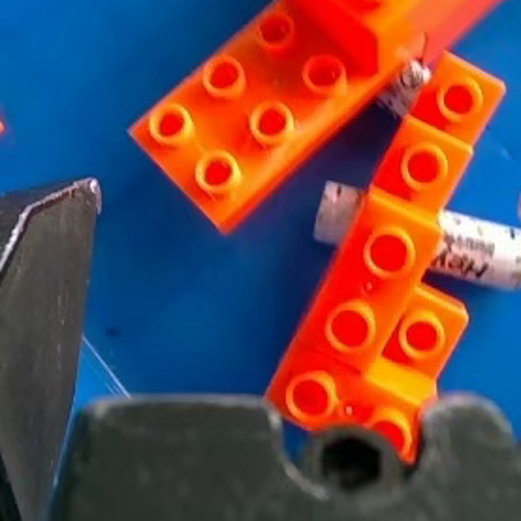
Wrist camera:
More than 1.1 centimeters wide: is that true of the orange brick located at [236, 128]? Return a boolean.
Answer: true
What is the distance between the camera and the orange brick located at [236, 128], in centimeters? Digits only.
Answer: 14.8
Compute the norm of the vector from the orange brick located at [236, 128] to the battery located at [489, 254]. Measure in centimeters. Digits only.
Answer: 5.8
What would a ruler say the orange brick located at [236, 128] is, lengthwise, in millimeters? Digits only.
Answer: 43
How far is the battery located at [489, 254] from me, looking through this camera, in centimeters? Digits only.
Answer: 15.1
